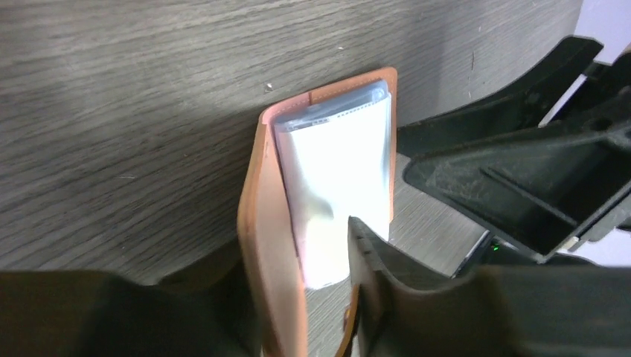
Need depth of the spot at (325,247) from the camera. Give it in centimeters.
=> roughly 15.4 cm
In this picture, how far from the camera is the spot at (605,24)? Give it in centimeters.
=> roughly 47.9 cm
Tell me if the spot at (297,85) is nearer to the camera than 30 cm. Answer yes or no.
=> yes
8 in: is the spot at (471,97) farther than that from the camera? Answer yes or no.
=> yes
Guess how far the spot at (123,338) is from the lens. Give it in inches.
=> roughly 1.5 in
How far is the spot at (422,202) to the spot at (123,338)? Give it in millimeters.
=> roughly 260 mm
